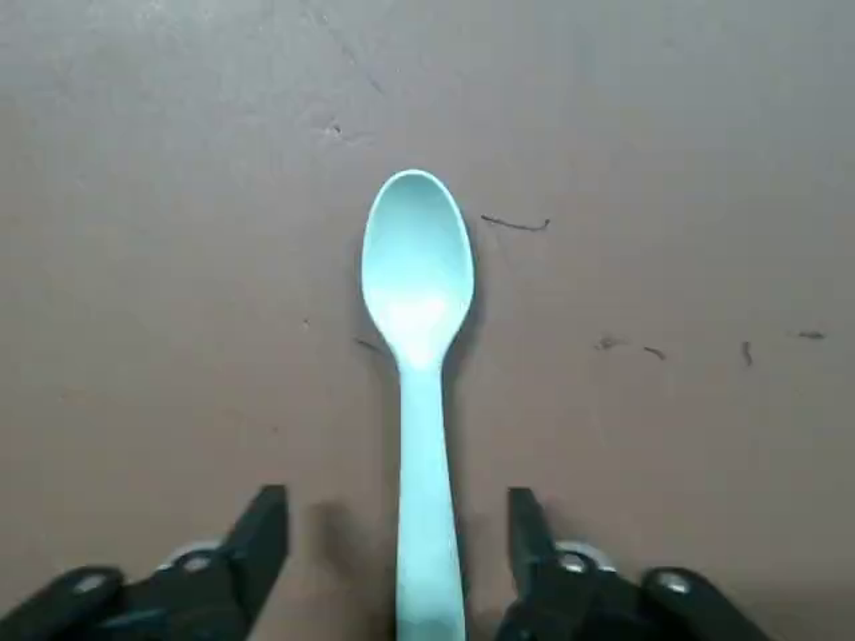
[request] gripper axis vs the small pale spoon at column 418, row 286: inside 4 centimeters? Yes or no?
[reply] No
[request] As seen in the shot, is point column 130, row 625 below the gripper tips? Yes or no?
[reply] Yes
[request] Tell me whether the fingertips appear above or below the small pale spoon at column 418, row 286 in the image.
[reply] Below
